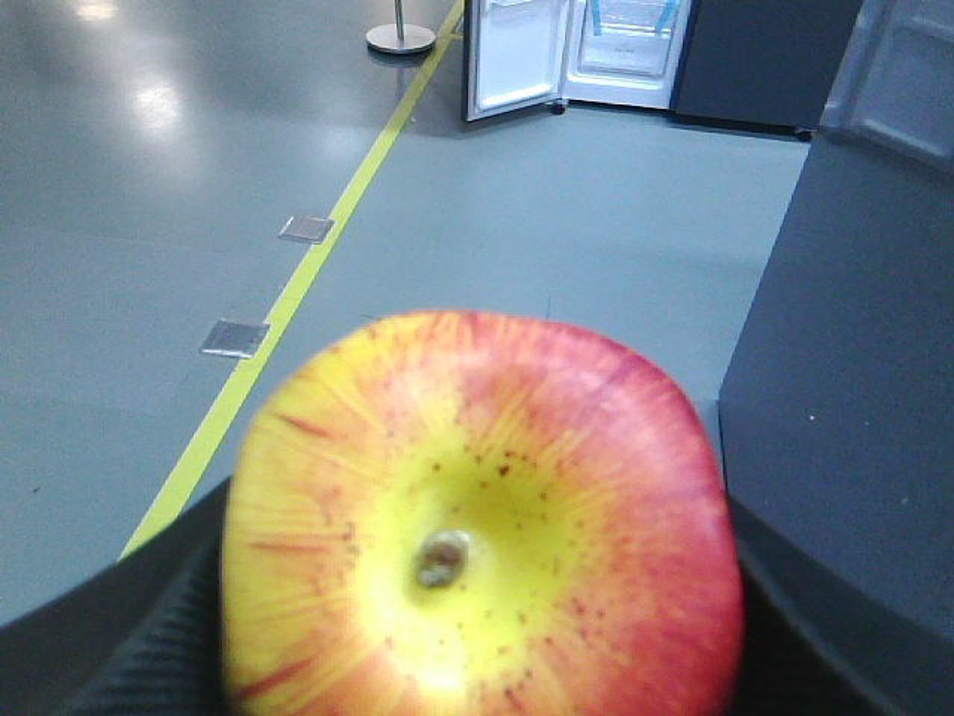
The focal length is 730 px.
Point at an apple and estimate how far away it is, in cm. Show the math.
Position in the image: (479, 515)
Edge pixels: (227, 513), (726, 513)
Size in the image = 726 - 227 = 499 px
True size ~ 6.0 cm
Depth = focal length * true size / size in the image = 730 * 6.0 / 499 = 8.8 cm
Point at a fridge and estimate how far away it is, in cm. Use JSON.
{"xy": [531, 51], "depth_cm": 237.4}
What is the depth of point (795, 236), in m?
1.176
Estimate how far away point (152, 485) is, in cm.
134.7
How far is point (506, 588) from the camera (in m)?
0.086
